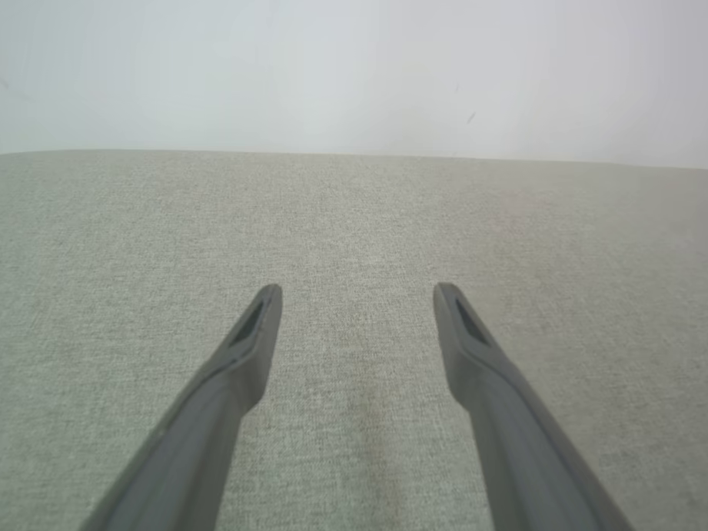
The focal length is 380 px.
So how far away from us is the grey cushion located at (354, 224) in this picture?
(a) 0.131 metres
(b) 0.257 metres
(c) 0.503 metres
b
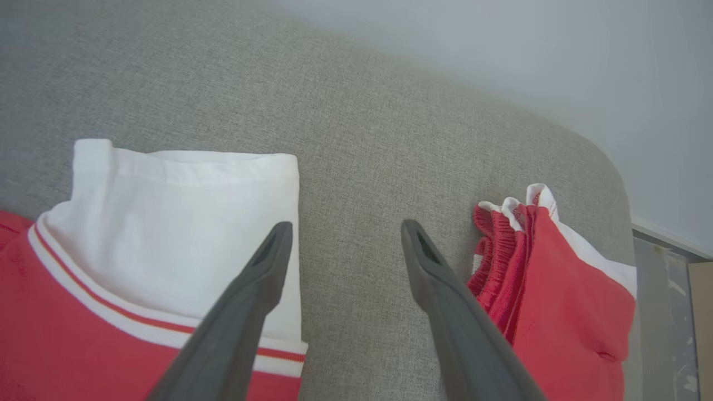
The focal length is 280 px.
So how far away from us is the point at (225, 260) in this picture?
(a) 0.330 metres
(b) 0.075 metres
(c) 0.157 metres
c
